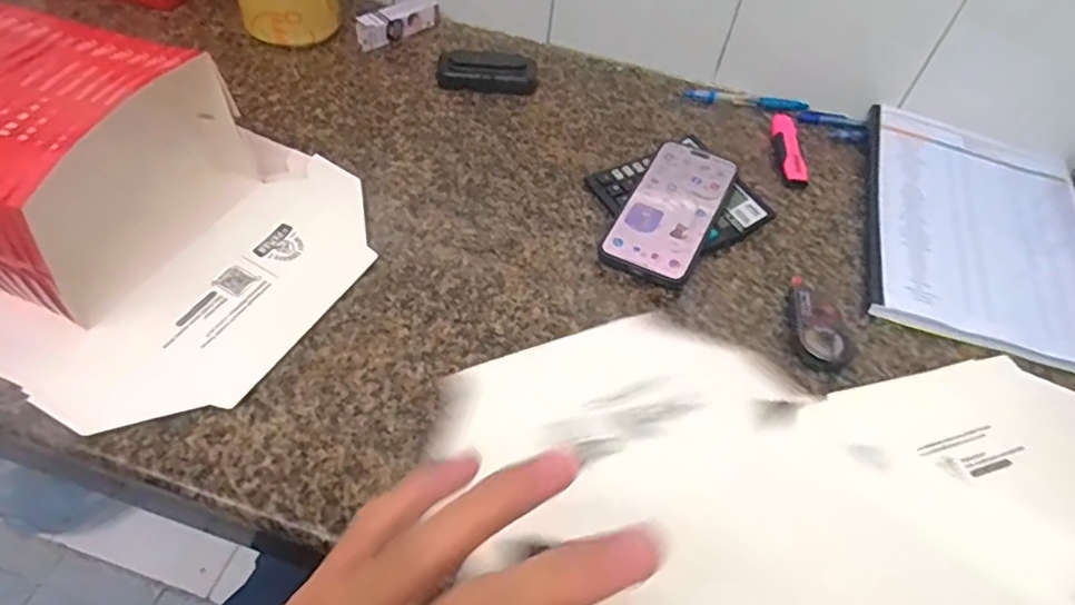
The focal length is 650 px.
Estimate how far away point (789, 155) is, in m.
0.66
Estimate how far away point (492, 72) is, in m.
0.69
